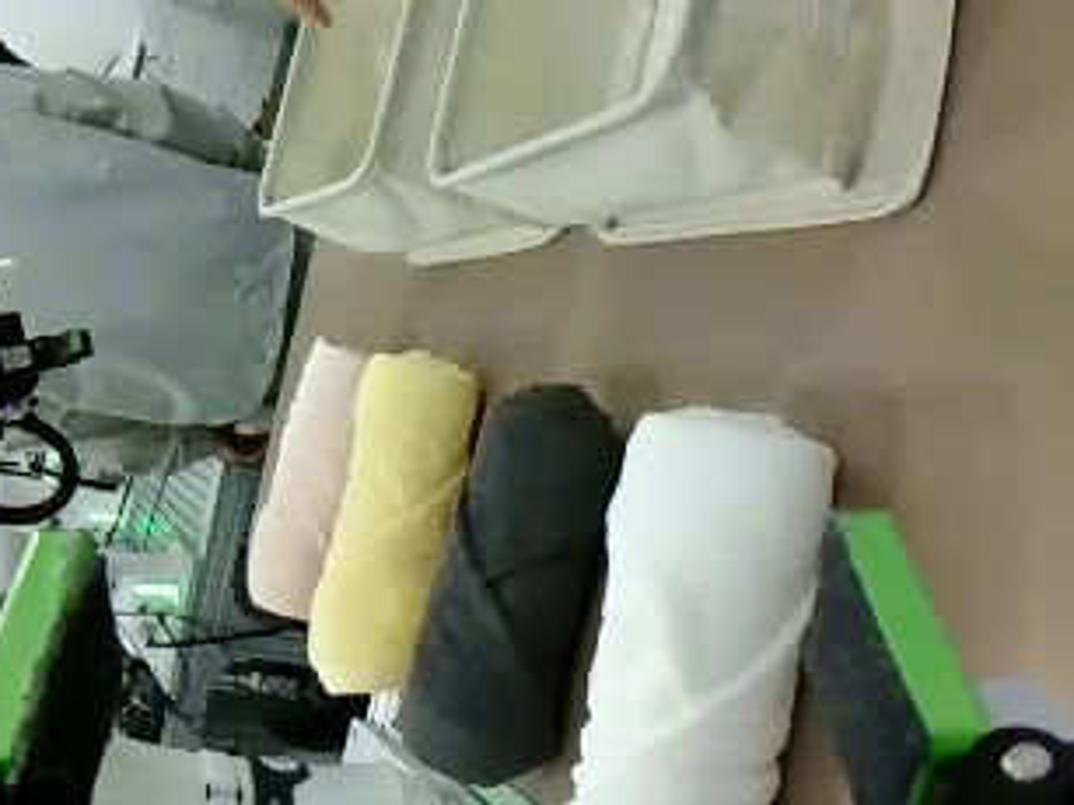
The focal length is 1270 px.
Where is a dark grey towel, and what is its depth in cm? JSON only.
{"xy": [498, 649], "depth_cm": 61.3}
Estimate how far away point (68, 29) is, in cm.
479.9
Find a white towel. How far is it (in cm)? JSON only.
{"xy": [722, 491], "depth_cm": 47.0}
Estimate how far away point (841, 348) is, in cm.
52.8
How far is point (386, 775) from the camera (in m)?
1.104
